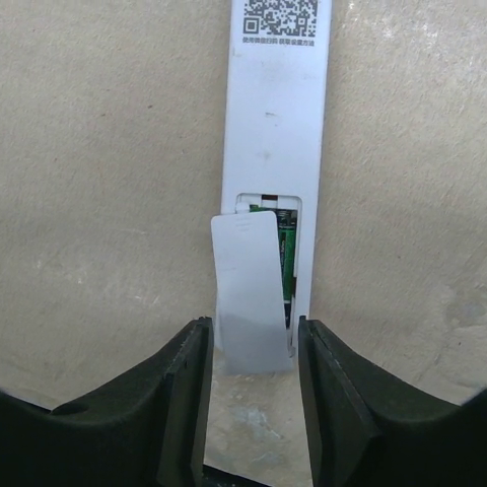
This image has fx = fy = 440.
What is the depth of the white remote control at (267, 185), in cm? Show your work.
True span ≈ 3.5 cm
Edges: (222, 182), (318, 189)
Span in pixels = sqrt((318 - 222)^2 + (189 - 182)^2) = 96 px
Distance from the camera = focal length * true span / span in pixels = 440 * 3.5 / 96 = 16.0 cm
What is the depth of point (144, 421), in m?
0.070
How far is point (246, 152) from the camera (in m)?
0.159
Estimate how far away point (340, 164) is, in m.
0.178
